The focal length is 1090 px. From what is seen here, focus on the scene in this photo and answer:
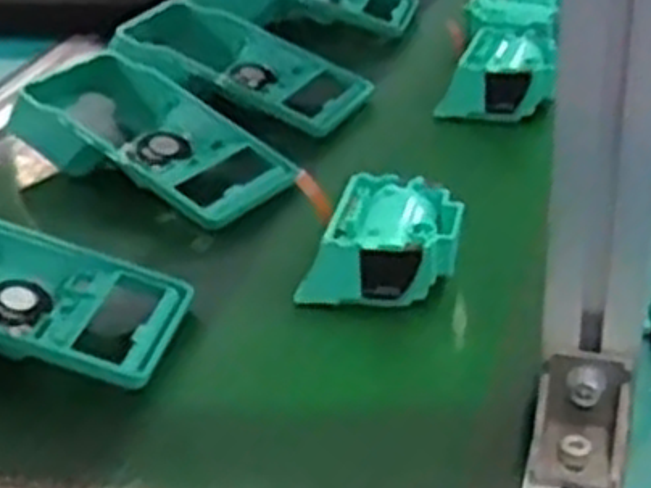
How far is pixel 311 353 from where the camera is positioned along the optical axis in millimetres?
546

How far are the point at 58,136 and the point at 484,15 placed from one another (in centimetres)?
34.4

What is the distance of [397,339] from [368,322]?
0.017 metres

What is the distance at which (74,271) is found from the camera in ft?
1.876

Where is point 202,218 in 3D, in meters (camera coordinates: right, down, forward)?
(-0.071, -0.015, 0.641)

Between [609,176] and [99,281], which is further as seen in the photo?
[99,281]

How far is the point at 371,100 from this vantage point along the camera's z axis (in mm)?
798

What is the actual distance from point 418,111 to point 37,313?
34.2cm

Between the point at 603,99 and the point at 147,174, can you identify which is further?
the point at 147,174

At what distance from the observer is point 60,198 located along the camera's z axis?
708mm

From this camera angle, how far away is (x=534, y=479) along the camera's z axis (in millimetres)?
432

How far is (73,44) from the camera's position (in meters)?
0.917

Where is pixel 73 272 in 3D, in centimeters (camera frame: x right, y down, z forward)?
(-12.9, 1.5, 57.0)

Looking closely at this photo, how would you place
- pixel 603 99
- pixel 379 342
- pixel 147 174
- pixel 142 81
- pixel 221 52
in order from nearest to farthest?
pixel 603 99, pixel 379 342, pixel 147 174, pixel 142 81, pixel 221 52

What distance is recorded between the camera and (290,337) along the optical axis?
0.551 meters

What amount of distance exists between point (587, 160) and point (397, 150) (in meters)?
0.370

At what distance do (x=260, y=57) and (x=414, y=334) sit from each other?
33.6 cm

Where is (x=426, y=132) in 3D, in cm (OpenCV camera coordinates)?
(7.1, -7.8, 77.1)

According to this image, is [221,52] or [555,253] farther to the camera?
[221,52]

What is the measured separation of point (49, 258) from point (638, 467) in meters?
0.317

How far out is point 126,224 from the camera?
676 millimetres

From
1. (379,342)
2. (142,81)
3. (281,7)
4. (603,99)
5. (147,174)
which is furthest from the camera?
(281,7)

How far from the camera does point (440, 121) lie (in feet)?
2.509
